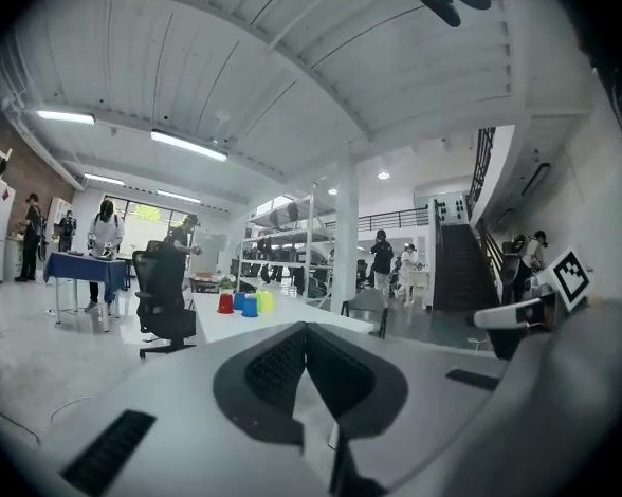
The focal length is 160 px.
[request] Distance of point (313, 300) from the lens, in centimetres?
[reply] 191.3 centimetres
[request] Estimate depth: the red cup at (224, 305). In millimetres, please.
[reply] 589 millimetres
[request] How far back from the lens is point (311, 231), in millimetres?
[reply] 1844 millimetres
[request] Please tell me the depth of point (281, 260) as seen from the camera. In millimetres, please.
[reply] 2421 millimetres
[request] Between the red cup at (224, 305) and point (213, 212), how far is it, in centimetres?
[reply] 536.2 centimetres
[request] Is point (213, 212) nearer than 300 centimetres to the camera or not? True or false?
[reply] false
